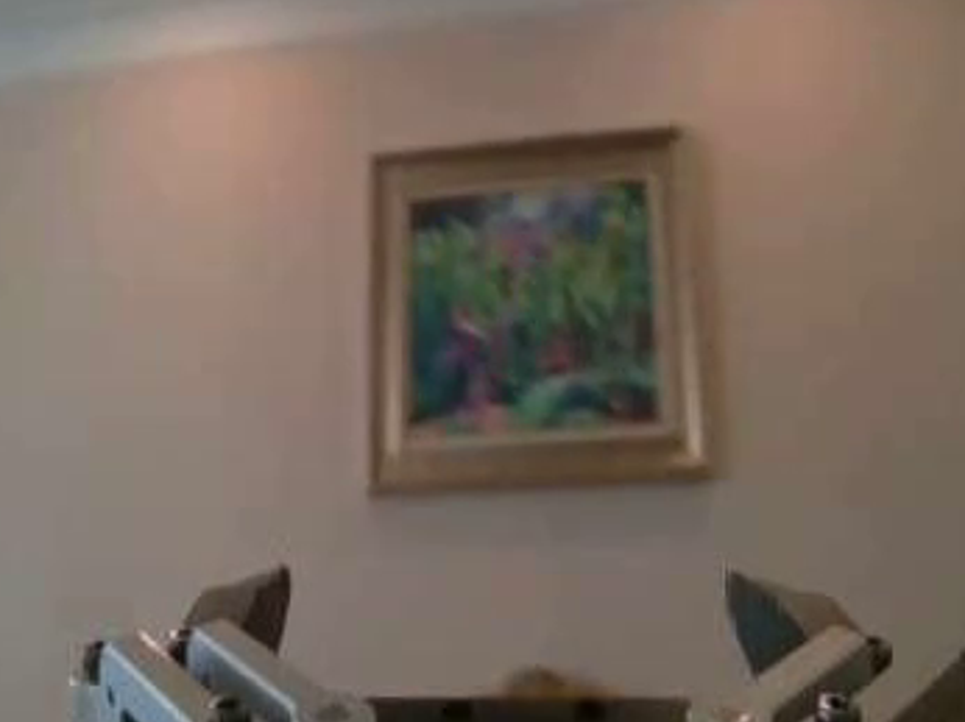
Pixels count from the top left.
- width of the framed painting: 0.78 meters
